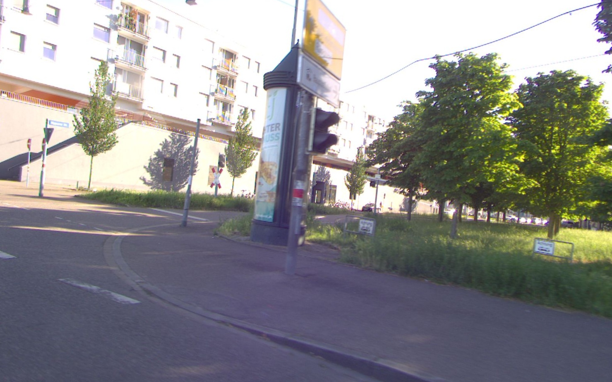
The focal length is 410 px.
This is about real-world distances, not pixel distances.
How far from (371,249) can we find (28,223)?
9122 mm

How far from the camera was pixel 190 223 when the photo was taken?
53.4 feet

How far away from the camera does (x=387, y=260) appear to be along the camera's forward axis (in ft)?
28.6

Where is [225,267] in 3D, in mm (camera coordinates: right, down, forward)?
(-1545, 1423, 7880)

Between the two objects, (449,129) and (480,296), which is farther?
(449,129)

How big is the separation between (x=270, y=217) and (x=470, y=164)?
925 cm

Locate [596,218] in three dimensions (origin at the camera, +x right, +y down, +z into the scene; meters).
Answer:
(9.46, 0.88, 13.12)

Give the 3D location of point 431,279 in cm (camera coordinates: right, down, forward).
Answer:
(246, 166, 790)

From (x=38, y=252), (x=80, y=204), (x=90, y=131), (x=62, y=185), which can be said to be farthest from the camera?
(x=62, y=185)

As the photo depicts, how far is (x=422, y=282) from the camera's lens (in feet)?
25.8

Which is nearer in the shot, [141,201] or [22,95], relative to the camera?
[141,201]

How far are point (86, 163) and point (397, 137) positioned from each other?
23.6 m

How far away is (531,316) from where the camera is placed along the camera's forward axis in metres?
6.13

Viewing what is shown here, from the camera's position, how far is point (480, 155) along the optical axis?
1562 centimetres

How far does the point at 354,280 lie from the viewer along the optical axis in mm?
7582

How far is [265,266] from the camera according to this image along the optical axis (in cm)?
815

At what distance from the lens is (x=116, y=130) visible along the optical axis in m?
29.4

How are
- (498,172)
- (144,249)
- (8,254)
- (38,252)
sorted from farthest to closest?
(498,172) > (144,249) > (38,252) > (8,254)

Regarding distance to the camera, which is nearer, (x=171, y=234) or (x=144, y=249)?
(x=144, y=249)

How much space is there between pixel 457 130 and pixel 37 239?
14.4 m

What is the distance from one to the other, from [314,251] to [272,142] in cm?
303

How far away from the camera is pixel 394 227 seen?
2022 centimetres

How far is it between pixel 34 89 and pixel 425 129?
30976 millimetres
